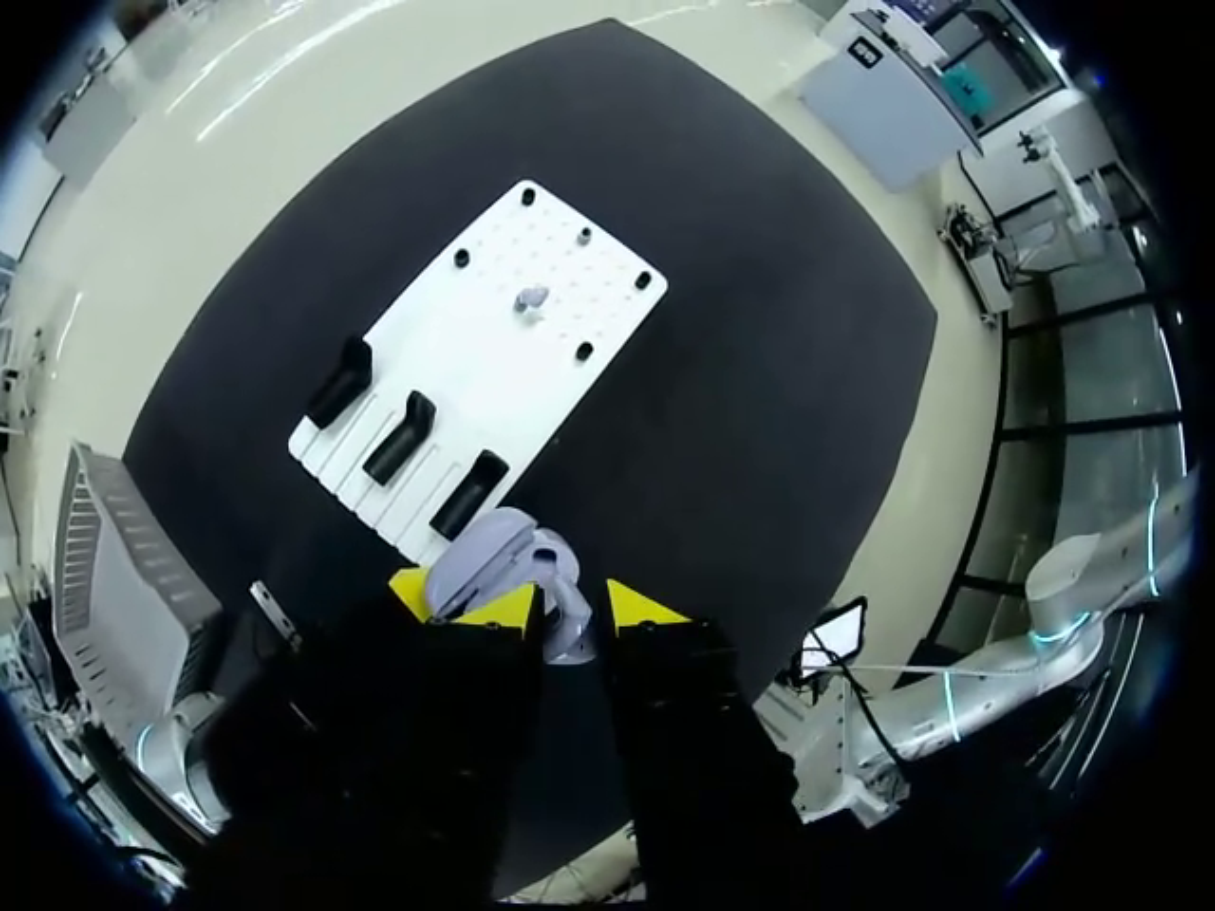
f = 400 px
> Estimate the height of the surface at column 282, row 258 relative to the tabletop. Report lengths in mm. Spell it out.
Zero millimetres.
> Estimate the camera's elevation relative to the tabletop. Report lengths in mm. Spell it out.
Two hundred eighty-nine millimetres.
